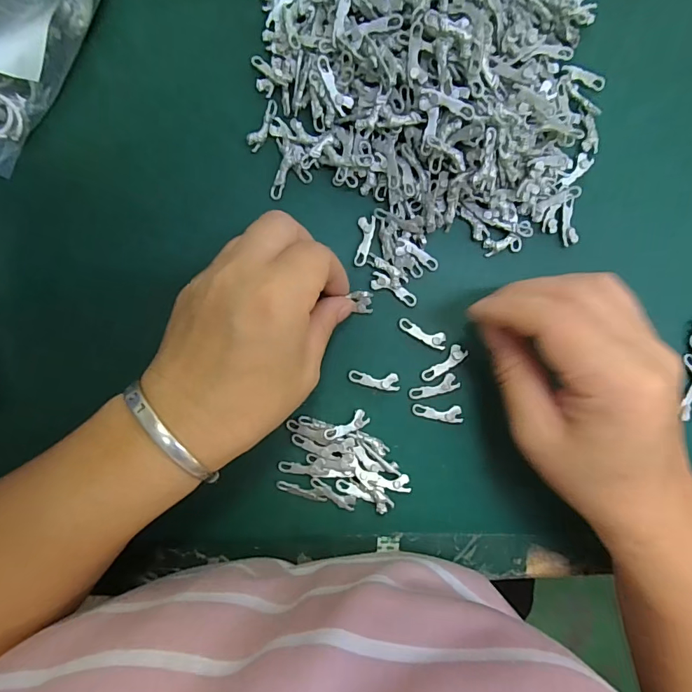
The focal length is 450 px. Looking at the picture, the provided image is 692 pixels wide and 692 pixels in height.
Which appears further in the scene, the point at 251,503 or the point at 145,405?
the point at 251,503

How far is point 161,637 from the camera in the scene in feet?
0.52

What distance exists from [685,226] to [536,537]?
19.9cm

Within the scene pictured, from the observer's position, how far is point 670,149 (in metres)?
0.26

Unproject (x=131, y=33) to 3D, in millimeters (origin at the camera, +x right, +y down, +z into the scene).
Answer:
(-114, -166, 239)

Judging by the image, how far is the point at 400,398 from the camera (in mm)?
255

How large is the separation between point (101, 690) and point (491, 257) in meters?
0.25

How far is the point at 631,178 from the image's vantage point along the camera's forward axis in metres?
0.26

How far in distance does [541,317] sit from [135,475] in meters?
0.17

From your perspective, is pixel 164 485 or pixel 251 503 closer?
pixel 164 485

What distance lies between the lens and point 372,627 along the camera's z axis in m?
0.17

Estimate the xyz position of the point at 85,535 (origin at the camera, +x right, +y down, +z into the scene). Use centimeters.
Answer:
(-10.0, 7.3, 17.2)

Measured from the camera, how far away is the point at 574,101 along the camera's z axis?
0.25 m

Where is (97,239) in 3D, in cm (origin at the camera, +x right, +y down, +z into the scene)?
(-13.7, -5.9, 24.8)

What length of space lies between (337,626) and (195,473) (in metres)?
0.08

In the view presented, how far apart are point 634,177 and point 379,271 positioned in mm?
155

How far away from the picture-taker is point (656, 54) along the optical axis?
254mm

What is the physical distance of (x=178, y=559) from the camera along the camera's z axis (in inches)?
9.92

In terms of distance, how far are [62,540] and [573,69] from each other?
33.4 cm

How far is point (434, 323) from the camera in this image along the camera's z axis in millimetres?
254

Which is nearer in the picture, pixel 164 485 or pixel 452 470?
pixel 164 485
